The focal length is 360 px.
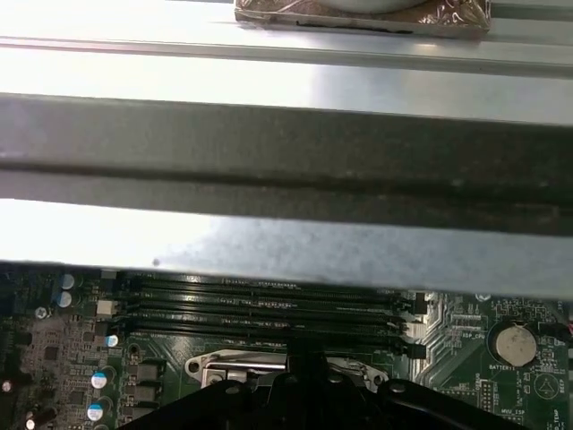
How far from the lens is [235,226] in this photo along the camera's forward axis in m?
0.039

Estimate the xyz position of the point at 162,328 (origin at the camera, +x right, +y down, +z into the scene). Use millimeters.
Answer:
(-63, 56, 182)

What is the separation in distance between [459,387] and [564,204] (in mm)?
174

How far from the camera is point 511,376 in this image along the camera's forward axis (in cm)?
17.8

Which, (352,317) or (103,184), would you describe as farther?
(352,317)

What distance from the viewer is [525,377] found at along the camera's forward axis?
178mm

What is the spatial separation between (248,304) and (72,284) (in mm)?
91

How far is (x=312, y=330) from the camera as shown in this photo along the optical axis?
0.181 meters

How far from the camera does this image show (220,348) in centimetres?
18.1

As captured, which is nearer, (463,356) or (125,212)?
(125,212)

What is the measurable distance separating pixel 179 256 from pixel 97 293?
6.84 inches

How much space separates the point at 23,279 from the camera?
0.186 metres

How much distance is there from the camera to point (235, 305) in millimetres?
182

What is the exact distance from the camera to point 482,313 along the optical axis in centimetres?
18.2

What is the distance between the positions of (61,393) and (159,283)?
7.5 cm

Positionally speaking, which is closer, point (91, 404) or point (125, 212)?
point (125, 212)

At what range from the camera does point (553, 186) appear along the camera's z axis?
0.123 ft

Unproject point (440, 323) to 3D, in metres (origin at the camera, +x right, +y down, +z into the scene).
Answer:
(0.080, 0.054, 0.181)

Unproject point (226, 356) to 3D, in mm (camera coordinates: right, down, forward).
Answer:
(-29, 69, 179)

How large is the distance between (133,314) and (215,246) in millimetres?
165

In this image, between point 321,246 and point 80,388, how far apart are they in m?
0.197
